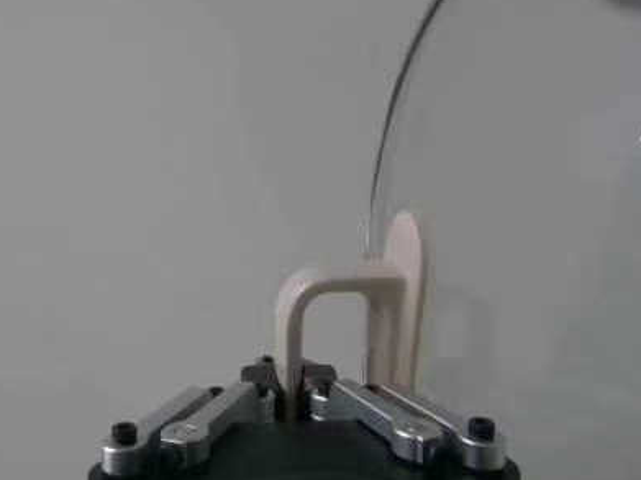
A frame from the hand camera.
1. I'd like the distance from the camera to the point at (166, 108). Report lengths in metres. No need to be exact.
Estimated at 0.54 m.
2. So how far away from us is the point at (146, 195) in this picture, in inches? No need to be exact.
The depth is 22 in.
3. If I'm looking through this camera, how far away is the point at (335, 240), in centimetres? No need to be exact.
57 cm, roughly.
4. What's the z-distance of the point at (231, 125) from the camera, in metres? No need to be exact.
Maybe 0.54 m.
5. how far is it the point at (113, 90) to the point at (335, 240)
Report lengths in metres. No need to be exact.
Around 0.28 m.
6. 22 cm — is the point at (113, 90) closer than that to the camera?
no
